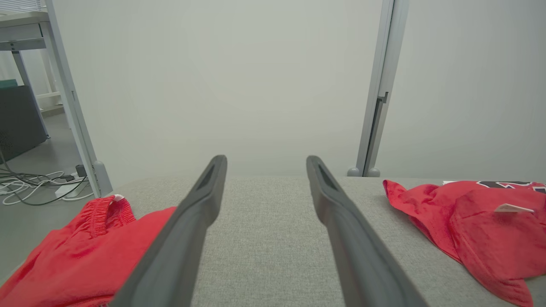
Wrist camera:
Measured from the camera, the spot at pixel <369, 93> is 63.6 centimeters away.
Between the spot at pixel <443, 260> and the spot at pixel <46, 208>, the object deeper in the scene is the spot at pixel <46, 208>.
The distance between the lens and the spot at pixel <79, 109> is 71.0 centimeters.
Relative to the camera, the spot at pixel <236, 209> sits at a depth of 33.7 centimeters.
